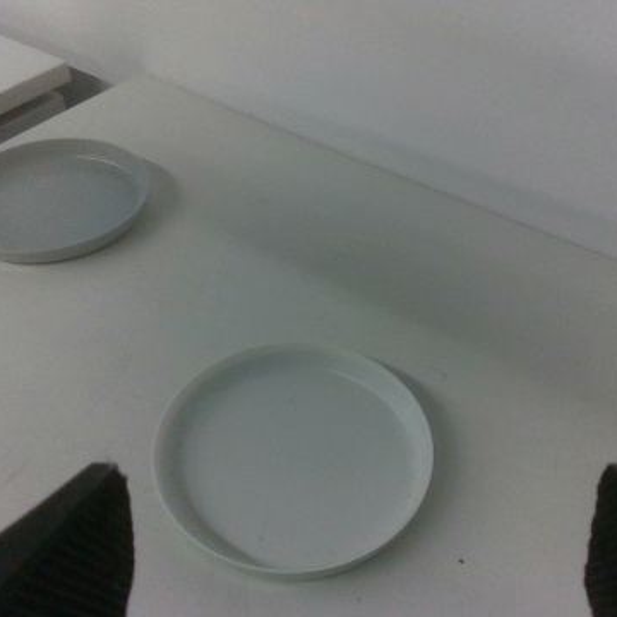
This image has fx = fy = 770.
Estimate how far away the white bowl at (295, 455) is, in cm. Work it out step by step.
Actual span ≈ 18.4 cm
Opposite edges: (155, 462), (434, 462)
Span in pixels = 434 - 155 = 279 px
Distance = focal length * actual span / span in pixels = 770 * 18.4 / 279 = 50.8 cm
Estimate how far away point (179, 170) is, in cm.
79.3
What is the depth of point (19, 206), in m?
0.736
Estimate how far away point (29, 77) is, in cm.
94.5
